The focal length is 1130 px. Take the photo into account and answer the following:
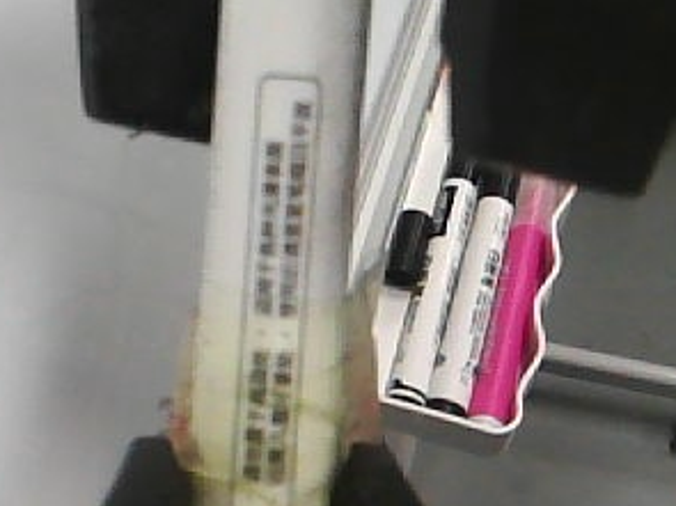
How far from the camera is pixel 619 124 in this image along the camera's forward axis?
0.092m

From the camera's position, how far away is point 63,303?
219 millimetres

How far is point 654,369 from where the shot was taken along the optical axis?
1.167 m

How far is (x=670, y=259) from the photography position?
1283 millimetres

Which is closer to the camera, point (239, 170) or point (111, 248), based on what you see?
point (239, 170)

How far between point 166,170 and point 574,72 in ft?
0.551

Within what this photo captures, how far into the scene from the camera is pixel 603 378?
46.38 inches

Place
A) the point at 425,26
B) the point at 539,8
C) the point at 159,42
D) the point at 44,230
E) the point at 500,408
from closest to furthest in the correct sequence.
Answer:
1. the point at 539,8
2. the point at 159,42
3. the point at 44,230
4. the point at 425,26
5. the point at 500,408

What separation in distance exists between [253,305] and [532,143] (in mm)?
29

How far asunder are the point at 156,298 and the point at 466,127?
0.151 m

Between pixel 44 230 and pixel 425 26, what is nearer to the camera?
pixel 44 230

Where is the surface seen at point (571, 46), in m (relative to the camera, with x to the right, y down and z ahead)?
(0.018, -0.016, 0.091)

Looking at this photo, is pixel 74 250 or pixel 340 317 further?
pixel 74 250

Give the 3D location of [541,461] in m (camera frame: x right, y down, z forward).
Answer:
(0.205, 0.211, 1.175)

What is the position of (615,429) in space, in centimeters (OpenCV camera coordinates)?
(28.2, 17.9, 118.9)

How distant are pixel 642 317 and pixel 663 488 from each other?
188mm

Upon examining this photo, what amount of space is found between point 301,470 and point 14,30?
0.480 ft

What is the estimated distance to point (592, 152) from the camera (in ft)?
0.310

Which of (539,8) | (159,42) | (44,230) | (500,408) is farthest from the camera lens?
(500,408)

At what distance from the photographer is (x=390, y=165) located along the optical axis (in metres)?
0.323

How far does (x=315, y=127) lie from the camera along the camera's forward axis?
0.102 metres

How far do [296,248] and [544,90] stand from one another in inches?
1.03

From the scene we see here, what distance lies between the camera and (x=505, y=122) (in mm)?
96
